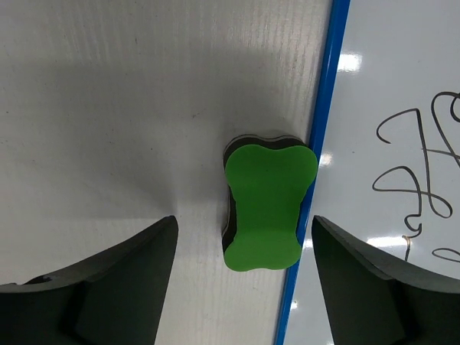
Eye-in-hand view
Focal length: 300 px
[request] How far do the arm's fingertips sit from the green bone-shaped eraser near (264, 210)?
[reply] around 0.6 in
